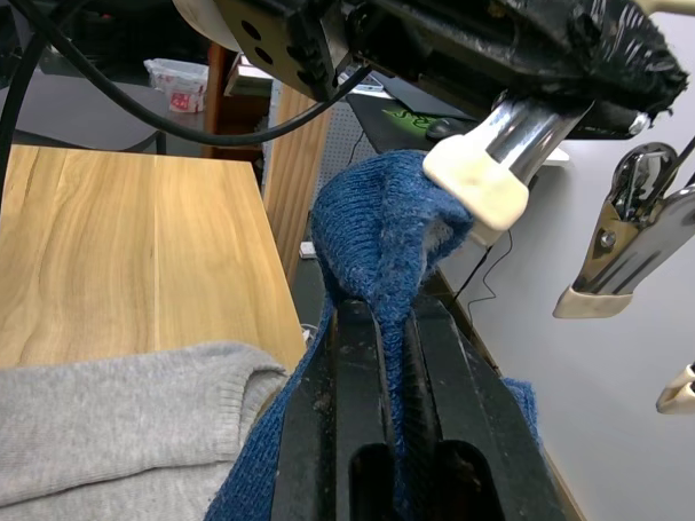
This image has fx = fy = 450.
(1) Which is further into the scene, pixel [231, 437] or the bright blue knit sock at [373, 230]?
Solution: Pixel [231, 437]
(2) Which one is deeper in the image, pixel [412, 496] or pixel [37, 164]?
Solution: Pixel [37, 164]
(3) i need the depth for pixel [289, 34]
Solution: 97 mm
